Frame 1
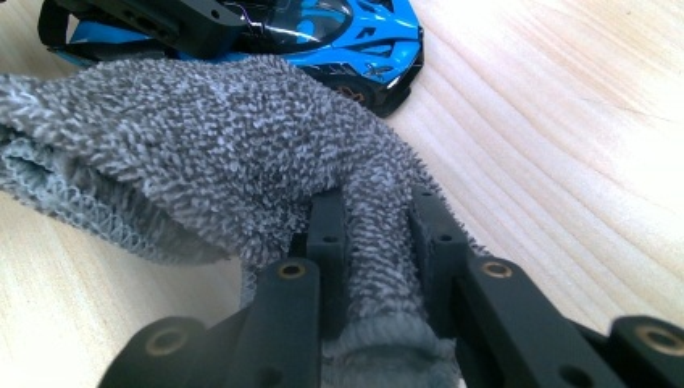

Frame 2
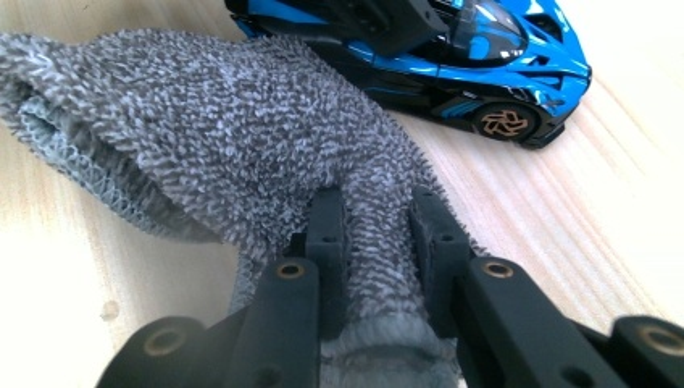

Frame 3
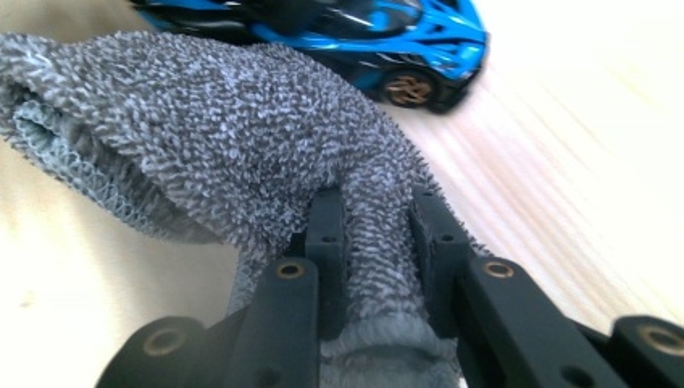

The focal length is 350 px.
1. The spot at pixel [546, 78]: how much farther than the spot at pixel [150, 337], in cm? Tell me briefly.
My estimate is 10.8 centimetres.
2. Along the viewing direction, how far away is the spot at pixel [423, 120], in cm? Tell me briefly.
Approximately 15.2 centimetres.
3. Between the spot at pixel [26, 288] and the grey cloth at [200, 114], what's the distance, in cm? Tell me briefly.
It's about 10.5 centimetres.
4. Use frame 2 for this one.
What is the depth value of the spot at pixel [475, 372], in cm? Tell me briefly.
Roughly 6.4 centimetres from the viewpoint.
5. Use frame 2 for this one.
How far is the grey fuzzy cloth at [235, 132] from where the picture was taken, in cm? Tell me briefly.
8.0 centimetres.
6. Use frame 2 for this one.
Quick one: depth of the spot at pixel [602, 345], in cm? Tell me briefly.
Looks like 5.8 centimetres.
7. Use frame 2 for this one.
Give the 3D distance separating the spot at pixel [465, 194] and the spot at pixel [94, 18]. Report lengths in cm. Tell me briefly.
It's about 18.8 centimetres.
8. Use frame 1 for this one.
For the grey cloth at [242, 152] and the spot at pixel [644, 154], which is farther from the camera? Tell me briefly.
It's the spot at pixel [644, 154].
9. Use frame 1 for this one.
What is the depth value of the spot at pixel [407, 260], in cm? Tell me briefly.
About 7.7 centimetres from the camera.
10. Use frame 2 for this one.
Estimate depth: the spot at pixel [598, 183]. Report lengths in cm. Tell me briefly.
The camera is 14.1 centimetres from the spot at pixel [598, 183].
